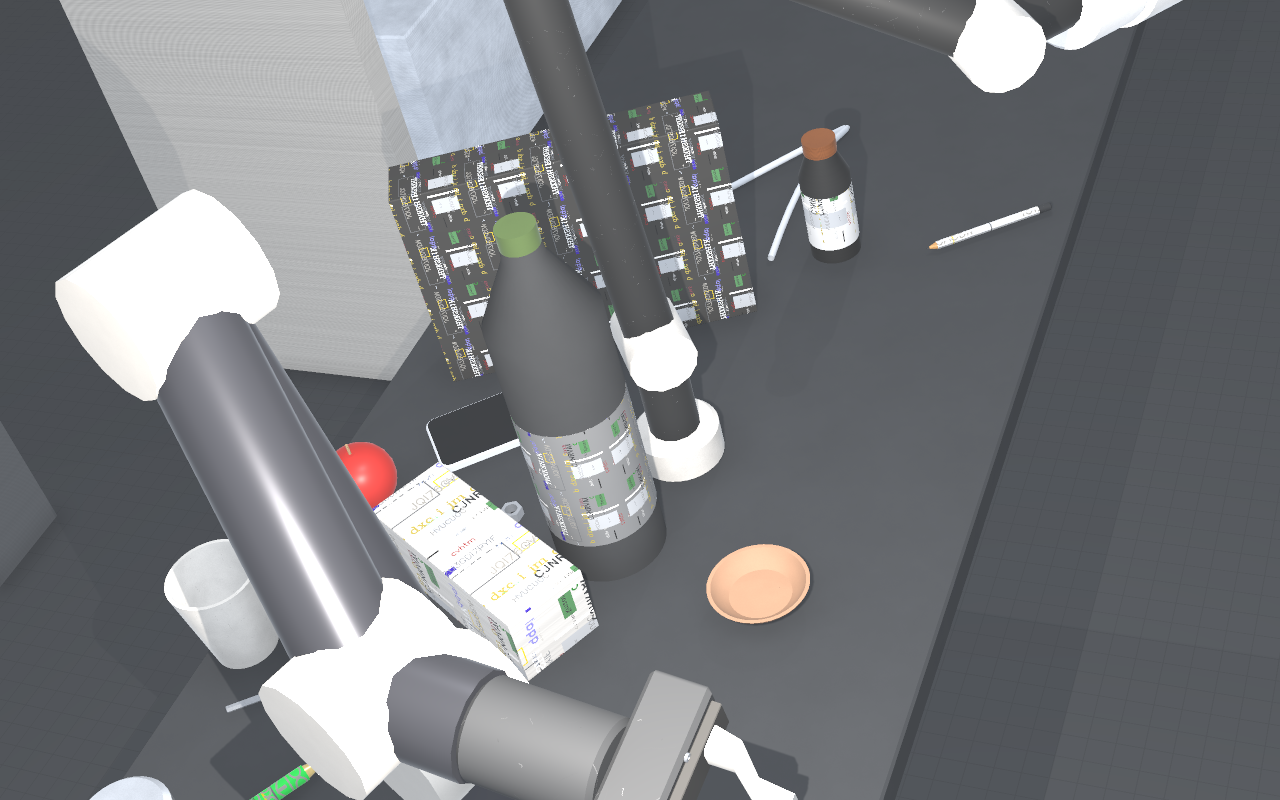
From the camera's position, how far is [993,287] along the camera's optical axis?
5.015 feet

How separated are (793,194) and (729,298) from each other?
17.6cm

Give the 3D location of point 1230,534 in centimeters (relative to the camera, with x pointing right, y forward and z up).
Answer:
(74.2, 222.4, -16.9)

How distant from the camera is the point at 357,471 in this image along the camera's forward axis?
1440 mm

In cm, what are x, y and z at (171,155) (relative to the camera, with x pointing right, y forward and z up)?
(-69.3, 261.8, 36.2)

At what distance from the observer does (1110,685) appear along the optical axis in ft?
6.86

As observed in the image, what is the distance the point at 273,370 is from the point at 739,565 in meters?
0.46

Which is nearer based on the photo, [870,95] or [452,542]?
[452,542]

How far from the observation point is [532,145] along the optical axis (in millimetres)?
1472

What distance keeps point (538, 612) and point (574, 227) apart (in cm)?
36.6

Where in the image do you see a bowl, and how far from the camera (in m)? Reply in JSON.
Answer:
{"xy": [758, 584], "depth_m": 1.324}

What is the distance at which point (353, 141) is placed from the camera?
2.46 meters

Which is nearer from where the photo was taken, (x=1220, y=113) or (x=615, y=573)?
(x=615, y=573)

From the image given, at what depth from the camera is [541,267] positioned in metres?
1.20

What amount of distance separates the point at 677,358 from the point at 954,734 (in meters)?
0.92

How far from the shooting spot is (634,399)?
1.51m

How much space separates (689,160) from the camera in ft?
4.79

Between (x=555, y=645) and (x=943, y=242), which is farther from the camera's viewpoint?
(x=943, y=242)
